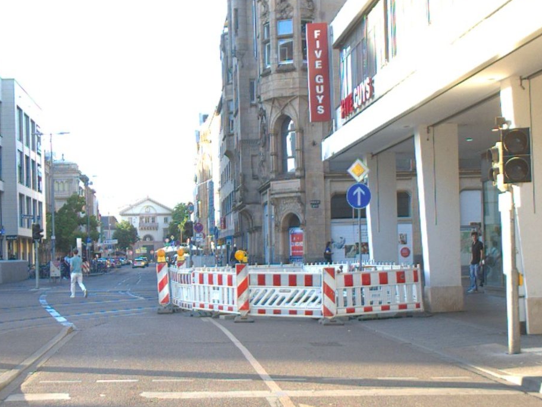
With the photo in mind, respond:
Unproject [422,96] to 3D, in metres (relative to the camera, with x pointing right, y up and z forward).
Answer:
(2.88, 1.95, 18.83)

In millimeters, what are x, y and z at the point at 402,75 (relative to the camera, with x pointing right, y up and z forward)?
(2816, 2613, 21184)

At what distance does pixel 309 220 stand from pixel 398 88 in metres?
31.3

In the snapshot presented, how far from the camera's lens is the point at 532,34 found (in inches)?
526

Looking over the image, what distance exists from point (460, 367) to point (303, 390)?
298 centimetres

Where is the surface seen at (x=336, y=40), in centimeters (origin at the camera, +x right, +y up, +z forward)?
(192, 458, 2899)

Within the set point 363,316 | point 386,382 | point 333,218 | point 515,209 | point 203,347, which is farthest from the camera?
point 333,218

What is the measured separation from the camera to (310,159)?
51.9 meters

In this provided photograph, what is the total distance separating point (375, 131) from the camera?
76.6 feet

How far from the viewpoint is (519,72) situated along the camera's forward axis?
16.3 meters

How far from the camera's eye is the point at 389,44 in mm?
22688

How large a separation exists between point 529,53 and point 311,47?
15.0 meters

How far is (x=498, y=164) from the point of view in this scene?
569 inches

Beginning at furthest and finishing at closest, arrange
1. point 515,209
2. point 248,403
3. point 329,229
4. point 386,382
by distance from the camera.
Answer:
point 329,229, point 515,209, point 386,382, point 248,403

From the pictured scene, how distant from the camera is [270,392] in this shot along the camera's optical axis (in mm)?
10386

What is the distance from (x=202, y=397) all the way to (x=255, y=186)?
53018 millimetres

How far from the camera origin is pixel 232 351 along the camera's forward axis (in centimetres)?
1470

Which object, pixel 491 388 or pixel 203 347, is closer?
pixel 491 388

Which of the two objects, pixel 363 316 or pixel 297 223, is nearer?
pixel 363 316

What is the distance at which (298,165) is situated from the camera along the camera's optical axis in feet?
170

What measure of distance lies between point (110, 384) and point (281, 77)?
41534 mm

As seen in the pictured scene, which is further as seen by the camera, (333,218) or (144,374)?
(333,218)

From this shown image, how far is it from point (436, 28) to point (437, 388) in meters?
9.52
